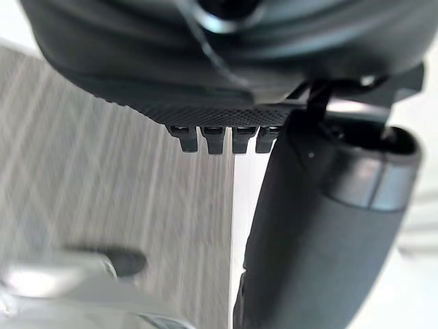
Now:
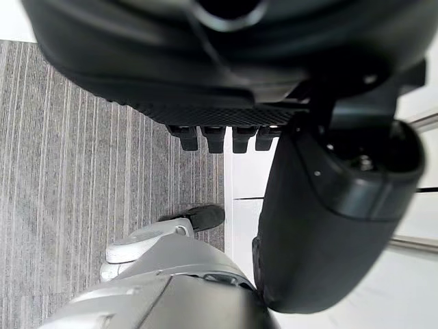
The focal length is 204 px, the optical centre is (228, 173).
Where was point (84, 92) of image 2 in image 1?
[116, 122]
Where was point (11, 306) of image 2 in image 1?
out of view
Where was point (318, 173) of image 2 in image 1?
on the gripper
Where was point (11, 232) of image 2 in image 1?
[8, 253]
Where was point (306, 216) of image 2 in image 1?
on the gripper
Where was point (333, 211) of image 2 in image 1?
on the gripper
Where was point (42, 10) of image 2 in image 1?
on the gripper
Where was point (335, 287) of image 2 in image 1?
on the gripper
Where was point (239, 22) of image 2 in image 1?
on the gripper
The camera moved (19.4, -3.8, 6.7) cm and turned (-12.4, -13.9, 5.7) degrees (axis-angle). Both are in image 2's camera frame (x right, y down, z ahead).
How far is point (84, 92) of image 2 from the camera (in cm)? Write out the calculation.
Match in image 1: (116, 122)
Lens distortion: small
Without the rotation = (116, 122) rotated by (12.4, 13.9, -5.7) degrees = (162, 89)
Shift in x = 162 - 84 = 78 px
Pixels from centre = 162 - 228 = -66 px
Depth = (focal length * move right - pixels from centre * move ahead) / shift = (204 * 19.4 - (-66) * 6.7) / 78 = (3957.6 - (-442.2)) / 78 = 4399.8 / 78 = 56.4 cm
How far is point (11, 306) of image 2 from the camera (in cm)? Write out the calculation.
Match in image 1: out of view, so can't triangulate
Estimated depth: about 47.4 cm
